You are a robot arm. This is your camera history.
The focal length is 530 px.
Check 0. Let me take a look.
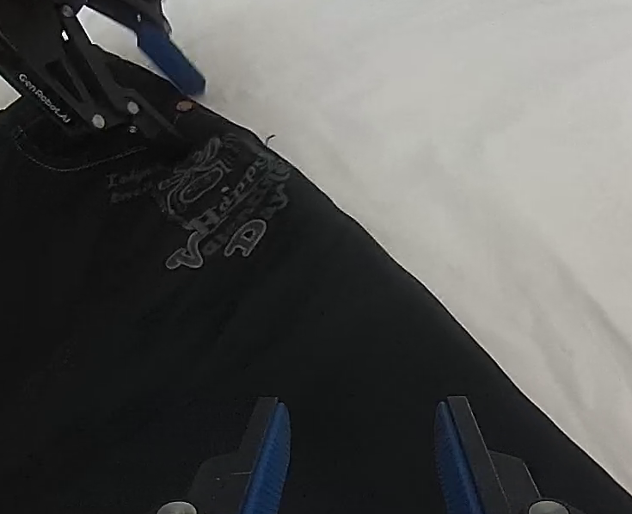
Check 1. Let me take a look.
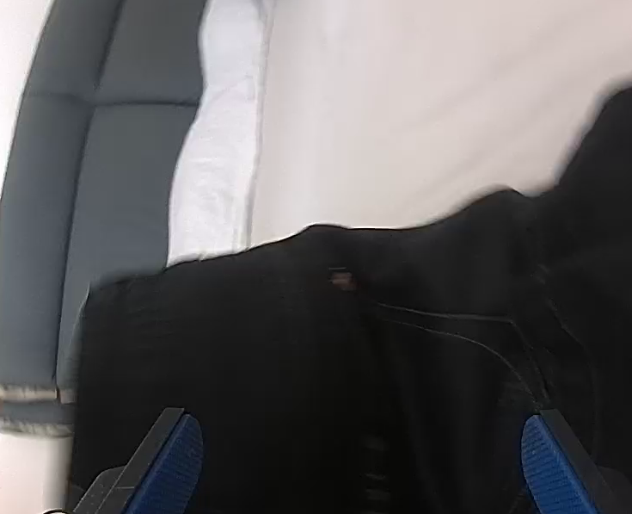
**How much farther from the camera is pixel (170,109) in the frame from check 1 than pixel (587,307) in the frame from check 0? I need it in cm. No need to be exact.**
145

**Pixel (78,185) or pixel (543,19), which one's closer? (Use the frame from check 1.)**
pixel (543,19)

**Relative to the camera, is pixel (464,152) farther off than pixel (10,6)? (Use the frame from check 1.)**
nope

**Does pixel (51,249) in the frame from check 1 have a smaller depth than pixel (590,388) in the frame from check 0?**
nope

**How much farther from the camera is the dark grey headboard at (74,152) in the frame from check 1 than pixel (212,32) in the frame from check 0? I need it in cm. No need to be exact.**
122

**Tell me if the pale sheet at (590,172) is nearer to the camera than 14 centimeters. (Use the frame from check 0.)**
nope

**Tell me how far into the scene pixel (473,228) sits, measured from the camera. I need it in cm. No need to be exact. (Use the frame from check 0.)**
22

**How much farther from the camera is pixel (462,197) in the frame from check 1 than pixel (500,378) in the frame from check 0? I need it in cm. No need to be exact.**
16

